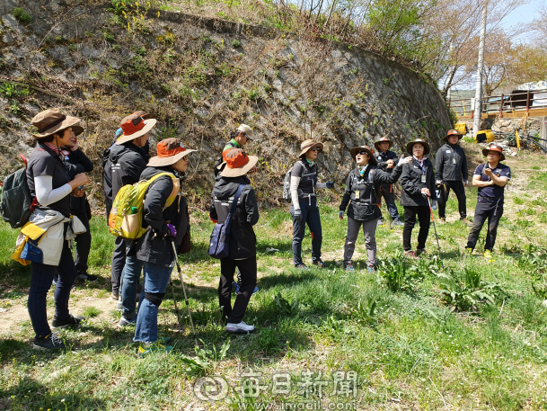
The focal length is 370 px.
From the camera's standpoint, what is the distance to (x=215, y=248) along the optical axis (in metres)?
3.89

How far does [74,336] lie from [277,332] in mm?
2129

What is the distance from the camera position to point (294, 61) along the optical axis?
37.2 feet

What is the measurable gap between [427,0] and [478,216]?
10060 mm

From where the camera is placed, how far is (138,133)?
171 inches

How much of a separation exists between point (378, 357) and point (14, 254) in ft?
11.5

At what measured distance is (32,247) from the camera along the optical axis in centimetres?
343

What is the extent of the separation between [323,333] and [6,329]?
11.3ft

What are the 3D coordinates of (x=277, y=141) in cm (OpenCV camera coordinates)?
(10, -178, 1035)

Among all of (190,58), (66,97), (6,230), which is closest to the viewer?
(6,230)

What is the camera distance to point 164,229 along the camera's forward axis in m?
3.46

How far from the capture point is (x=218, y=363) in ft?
11.2

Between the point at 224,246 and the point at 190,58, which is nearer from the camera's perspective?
the point at 224,246

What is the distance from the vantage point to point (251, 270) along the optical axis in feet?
13.0

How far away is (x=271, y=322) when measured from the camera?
422cm

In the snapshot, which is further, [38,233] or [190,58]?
[190,58]

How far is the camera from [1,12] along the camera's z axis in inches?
346

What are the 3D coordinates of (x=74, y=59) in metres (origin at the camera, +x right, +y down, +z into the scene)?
(-4.86, -3.55, 9.10)

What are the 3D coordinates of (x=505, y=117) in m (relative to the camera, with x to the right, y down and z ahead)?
(15.88, -6.03, 25.31)

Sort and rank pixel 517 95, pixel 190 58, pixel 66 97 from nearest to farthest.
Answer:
pixel 66 97, pixel 190 58, pixel 517 95

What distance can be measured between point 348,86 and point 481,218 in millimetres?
6917

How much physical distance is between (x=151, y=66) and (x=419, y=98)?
1023 centimetres

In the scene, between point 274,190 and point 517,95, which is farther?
point 517,95
